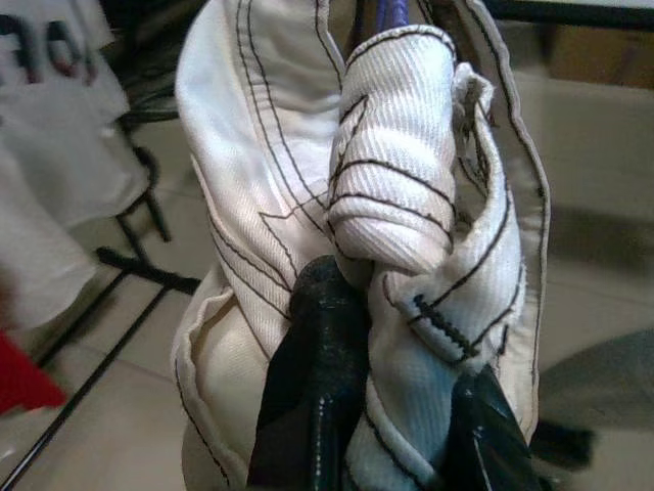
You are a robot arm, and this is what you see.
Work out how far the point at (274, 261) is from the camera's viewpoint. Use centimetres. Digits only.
10.4
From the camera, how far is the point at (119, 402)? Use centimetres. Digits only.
87.7
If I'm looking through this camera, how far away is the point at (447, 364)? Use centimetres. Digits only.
5.7
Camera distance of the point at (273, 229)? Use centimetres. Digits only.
11.0
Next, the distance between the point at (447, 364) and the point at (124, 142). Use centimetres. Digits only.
85.4
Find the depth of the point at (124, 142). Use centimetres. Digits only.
77.5
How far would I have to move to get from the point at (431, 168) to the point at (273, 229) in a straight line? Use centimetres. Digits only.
5.7
